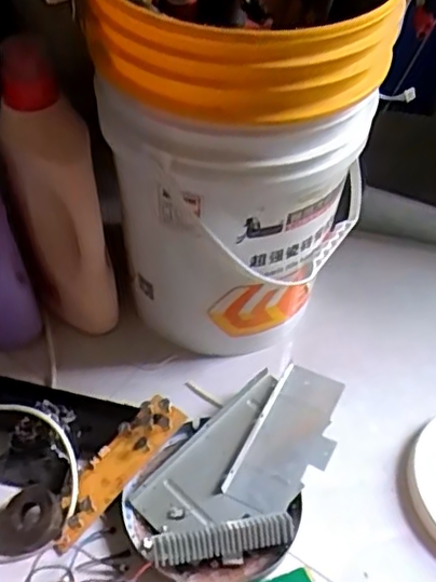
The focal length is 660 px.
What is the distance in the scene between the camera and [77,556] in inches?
27.45

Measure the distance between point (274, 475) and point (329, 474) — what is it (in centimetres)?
7.1

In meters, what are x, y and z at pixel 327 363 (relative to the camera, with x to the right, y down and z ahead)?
(0.151, 0.100, 0.917)

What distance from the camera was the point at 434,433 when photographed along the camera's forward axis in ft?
2.717

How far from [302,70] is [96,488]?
0.494 m

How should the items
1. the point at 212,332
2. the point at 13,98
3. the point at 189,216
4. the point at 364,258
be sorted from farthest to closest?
the point at 364,258 > the point at 212,332 > the point at 13,98 > the point at 189,216

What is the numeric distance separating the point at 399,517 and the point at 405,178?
0.725 meters

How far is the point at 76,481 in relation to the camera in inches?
29.12

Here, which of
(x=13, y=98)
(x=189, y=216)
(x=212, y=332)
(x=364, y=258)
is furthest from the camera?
(x=364, y=258)

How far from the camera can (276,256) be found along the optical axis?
0.768 m

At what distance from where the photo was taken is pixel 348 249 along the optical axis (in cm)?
101.5

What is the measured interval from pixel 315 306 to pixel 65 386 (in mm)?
368

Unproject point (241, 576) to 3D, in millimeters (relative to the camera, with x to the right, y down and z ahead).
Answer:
(25, 310, 705)

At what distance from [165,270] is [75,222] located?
0.409ft

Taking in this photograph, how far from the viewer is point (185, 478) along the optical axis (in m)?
0.763

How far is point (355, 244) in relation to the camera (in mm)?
1029

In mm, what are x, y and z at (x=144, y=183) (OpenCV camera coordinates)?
(-80, -116, 716)

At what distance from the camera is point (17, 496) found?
0.735 meters

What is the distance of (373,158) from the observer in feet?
4.165

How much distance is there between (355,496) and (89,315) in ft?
1.355

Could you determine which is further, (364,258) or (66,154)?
(364,258)

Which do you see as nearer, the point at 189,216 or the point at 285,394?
the point at 189,216

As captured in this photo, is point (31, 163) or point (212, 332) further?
point (212, 332)
